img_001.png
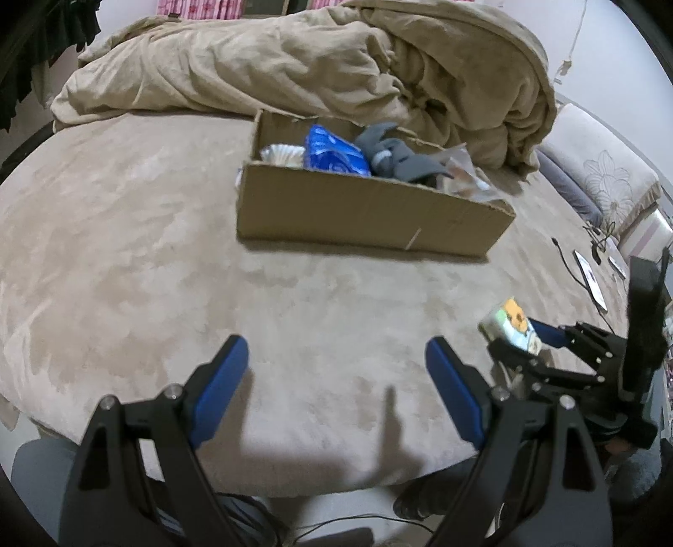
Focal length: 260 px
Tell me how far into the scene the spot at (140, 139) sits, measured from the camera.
0.263m
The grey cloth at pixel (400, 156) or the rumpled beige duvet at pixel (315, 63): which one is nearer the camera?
the grey cloth
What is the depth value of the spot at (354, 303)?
0.181m
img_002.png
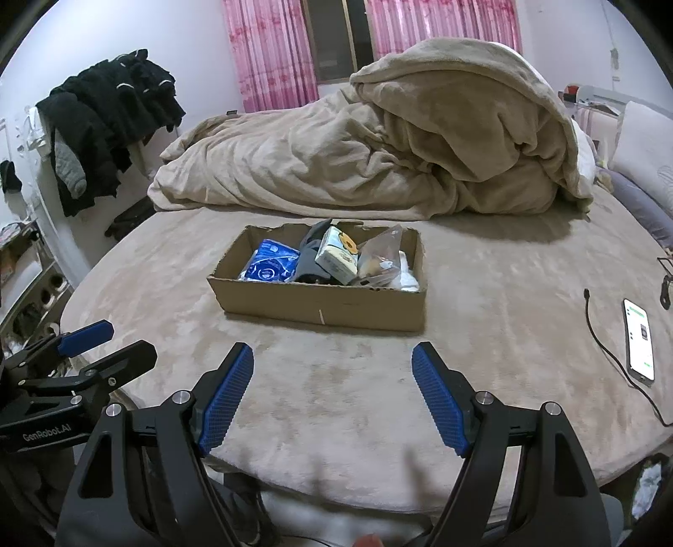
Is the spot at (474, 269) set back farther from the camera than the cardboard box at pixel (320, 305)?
yep
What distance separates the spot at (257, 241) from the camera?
0.386m
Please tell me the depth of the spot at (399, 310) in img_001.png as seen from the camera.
0.189m
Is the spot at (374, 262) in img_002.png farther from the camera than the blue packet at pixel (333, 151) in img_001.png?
yep
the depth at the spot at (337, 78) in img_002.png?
2.210m
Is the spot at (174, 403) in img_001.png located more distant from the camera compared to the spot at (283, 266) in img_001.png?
nope
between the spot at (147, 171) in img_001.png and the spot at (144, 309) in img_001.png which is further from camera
the spot at (147, 171) in img_001.png
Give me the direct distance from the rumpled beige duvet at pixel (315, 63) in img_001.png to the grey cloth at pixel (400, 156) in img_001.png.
0.258m
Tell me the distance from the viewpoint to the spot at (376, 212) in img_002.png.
0.482m
